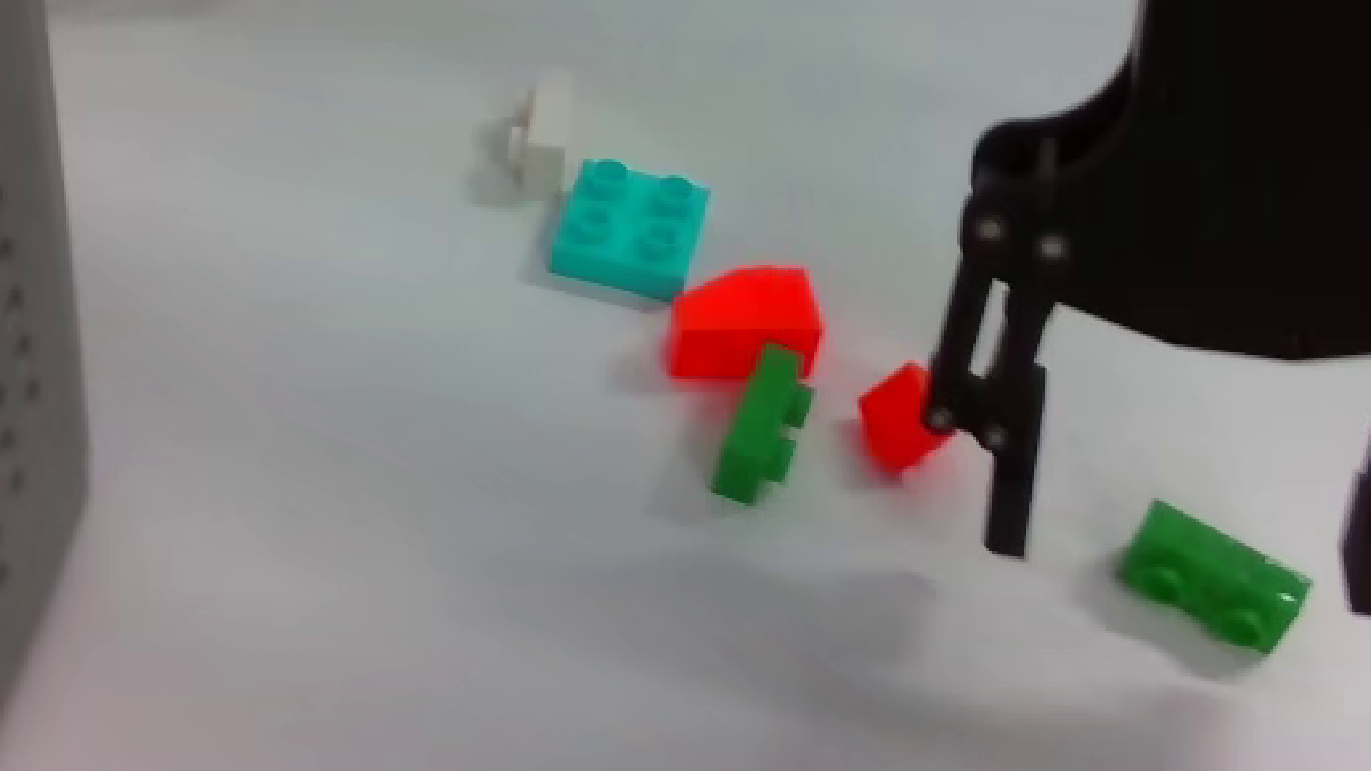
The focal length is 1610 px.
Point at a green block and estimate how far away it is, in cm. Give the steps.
Location: (1213, 573)
Edges: (1191, 619), (1233, 539)
Span in the image = √((1233 - 1191)² + (619 - 539)²) = 90 px
True span ≈ 1.7 cm
Depth = focal length × true span / span in the image = 1610 × 1.7 / 90 = 30.4 cm
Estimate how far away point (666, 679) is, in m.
0.291
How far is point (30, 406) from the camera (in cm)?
25.0
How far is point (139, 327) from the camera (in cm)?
33.9
